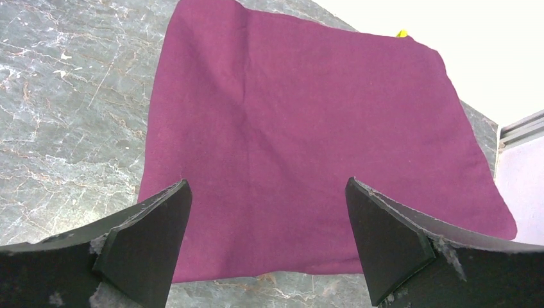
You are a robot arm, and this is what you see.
<question>Now find how far pixel (474, 194) is from pixel (54, 63). Give it in metres. Digits only.</question>
<answer>0.514</answer>
<question>hey which is further back, pixel (474, 194) or pixel (310, 215)</question>
<answer>pixel (474, 194)</answer>
<question>From the camera, how far is pixel (95, 40) in metres? Digits only.</question>
<answer>0.353</answer>
<question>I need to know if pixel (54, 63) is closer than 0.2 m to the camera. (Y/N)</question>
<answer>N</answer>
<question>Which of these is closer to the viewer: pixel (91, 66) or pixel (299, 231)?</question>
<answer>pixel (299, 231)</answer>
<question>What depth does the camera see pixel (306, 37) at in metres? Digits only.</question>
<answer>0.348</answer>
